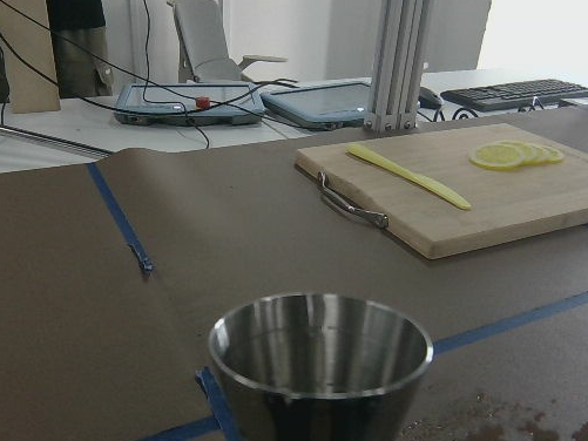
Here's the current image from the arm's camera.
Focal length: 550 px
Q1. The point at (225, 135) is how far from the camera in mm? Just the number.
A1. 1033

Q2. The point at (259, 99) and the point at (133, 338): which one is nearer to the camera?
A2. point at (133, 338)

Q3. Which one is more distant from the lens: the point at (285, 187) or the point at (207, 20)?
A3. point at (207, 20)

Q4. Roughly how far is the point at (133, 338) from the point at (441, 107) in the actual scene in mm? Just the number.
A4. 1124

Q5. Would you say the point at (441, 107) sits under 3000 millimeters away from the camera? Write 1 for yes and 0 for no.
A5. 1

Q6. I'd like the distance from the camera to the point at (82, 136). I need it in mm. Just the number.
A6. 981

